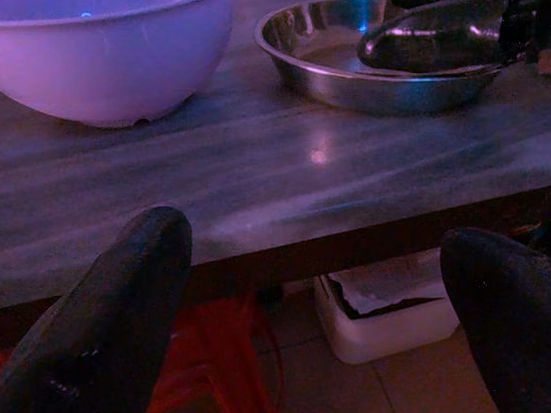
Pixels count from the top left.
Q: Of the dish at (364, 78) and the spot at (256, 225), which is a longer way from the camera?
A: dish at (364, 78)
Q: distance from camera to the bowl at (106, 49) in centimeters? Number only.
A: 15.4
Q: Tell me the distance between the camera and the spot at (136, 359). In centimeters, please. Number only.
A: 6.9
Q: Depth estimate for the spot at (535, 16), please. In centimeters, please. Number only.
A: 17.4
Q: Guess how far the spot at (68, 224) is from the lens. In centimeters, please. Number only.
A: 15.6
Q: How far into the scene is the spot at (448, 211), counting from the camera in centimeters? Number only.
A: 17.0
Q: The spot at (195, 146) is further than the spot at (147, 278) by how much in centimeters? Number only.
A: 11.6
